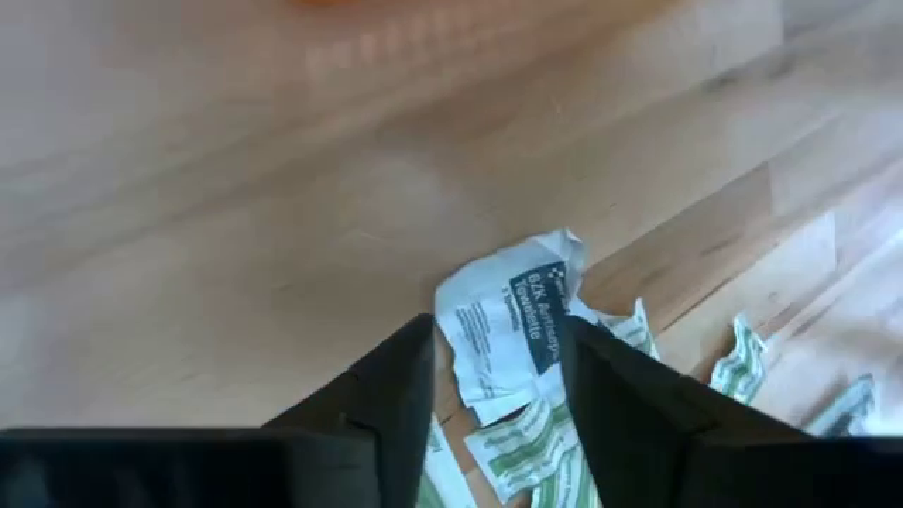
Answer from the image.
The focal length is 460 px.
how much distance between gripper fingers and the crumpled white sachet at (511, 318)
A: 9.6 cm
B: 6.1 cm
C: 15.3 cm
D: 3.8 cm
D: 3.8 cm
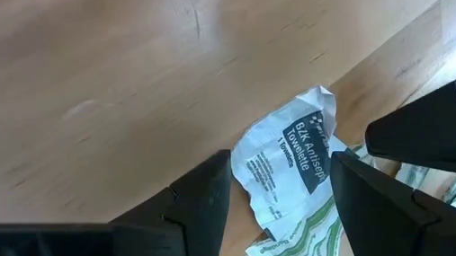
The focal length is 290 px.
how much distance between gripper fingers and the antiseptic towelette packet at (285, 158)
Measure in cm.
0.7 cm.
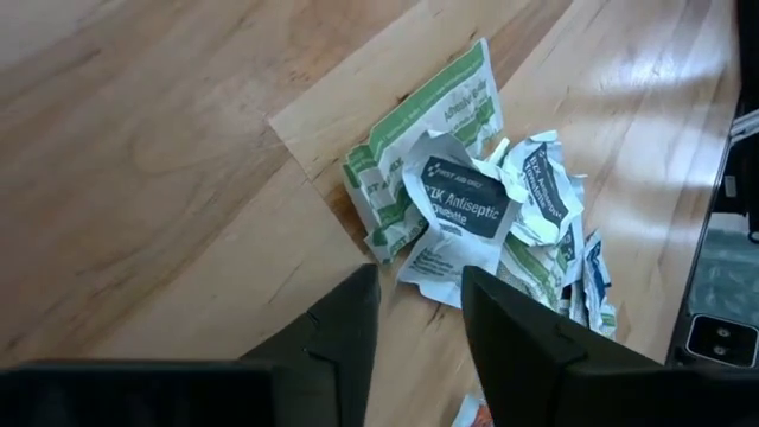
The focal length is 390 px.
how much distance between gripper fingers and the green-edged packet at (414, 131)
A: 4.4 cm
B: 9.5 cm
A: 4.4 cm
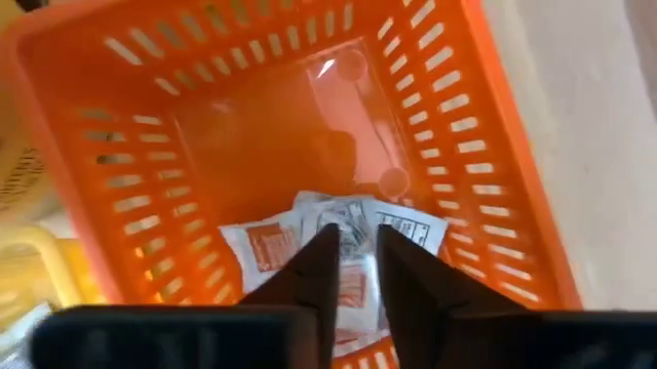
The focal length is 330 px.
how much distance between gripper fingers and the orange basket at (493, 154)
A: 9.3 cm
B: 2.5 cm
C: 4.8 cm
C: 4.8 cm
